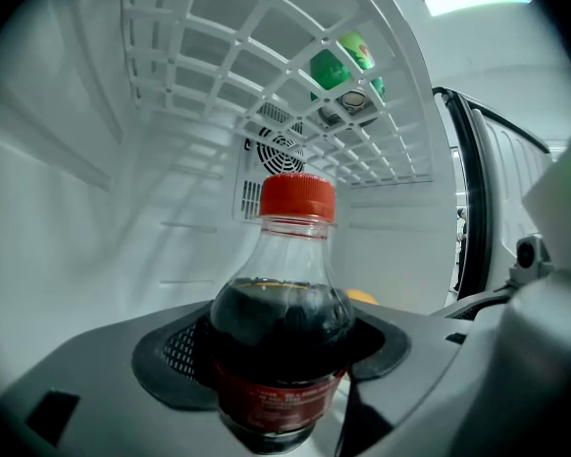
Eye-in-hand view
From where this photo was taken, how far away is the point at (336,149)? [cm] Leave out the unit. 16.5
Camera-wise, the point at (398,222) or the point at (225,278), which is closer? point at (225,278)
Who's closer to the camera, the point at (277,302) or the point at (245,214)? point at (277,302)
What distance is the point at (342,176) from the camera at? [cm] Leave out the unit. 25.4
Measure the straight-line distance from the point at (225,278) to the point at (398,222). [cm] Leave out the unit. 27.5
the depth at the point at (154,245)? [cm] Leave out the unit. 11.2
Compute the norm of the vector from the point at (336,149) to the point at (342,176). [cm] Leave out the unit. 9.9
